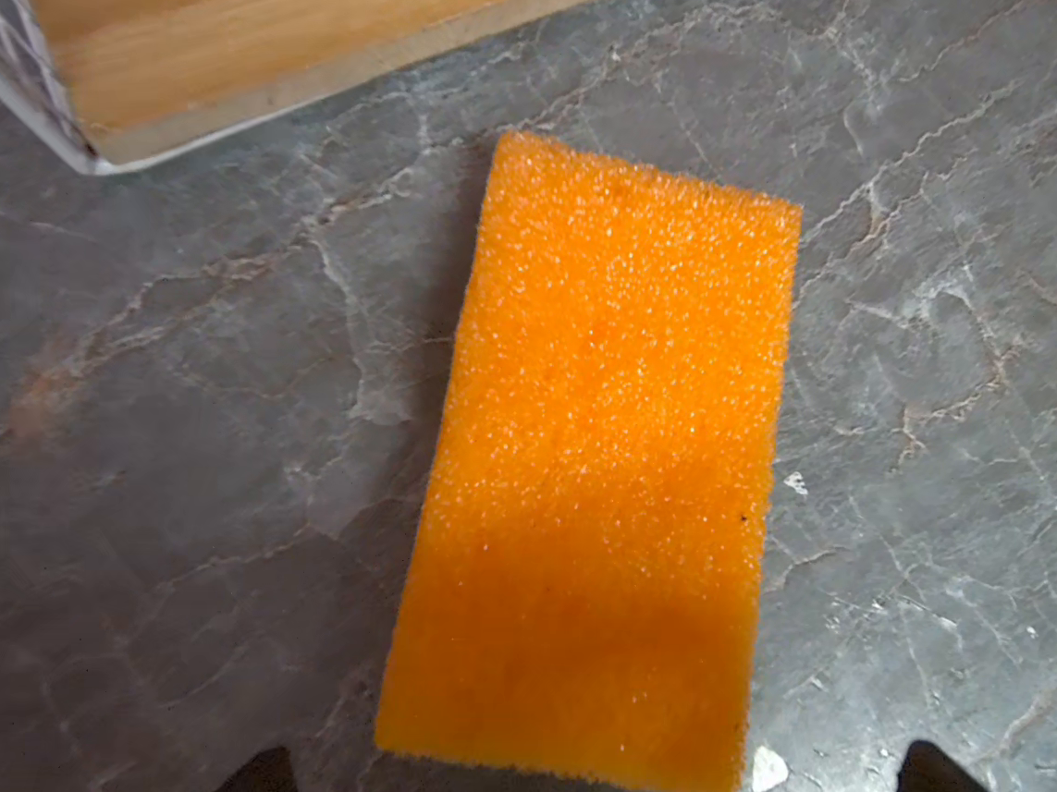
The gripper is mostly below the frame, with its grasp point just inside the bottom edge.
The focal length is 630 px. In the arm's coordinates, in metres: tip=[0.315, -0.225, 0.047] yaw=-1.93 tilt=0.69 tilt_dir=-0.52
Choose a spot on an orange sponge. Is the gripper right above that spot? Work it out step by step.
Orange sponge: pixel (598, 469)
Where the gripper would land: (575, 751)
Offset right in the image ~ 0.004 m
Offset up in the image ~ 0.049 m
Image right, in the arm's axes = (cos(yaw), sin(yaw)) = (cos(-1.93), sin(-1.93)) = (-0.352, -0.936)
Image up, in the arm's axes = (-sin(yaw), cos(yaw)) = (0.936, -0.352)
Move = offset right * image right + offset up * image up = 0.004 * (-0.352, -0.936) + 0.049 * (0.936, -0.352) = (0.044, -0.021) m
Goal = tip + move = (0.315, -0.225) + (0.044, -0.021) = (0.359, -0.246) m
Length of the move = sqrt(0.044**2 + (-0.021)**2) = 0.049 m
Lined up (within 0.02 m)? 0.049 >= 0.02, so no
